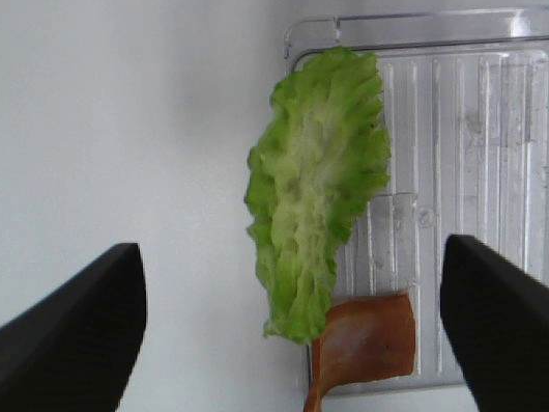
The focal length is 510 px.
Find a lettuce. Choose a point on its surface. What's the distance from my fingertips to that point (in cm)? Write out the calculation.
Where the fingertips would meet: at (289, 274), depth ≈ 12.1 cm
Lettuce: at (318, 160), depth ≈ 20.3 cm
Ahead = object depth - fingertip depth = 20.3 - 12.1 = 8.2 cm
Right of the fingertips ≈ 1.1 cm
Down from the fingertips ≈ -2.4 cm
Straight-line distance = sqrt(ahead^2 + right^2 + down^2) = sqrt(8.2^2 + 1.1^2 + (-2.4)^2) = 8.6 cm
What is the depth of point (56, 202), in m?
0.238
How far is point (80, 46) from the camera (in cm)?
22.7
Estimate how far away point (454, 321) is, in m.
0.113
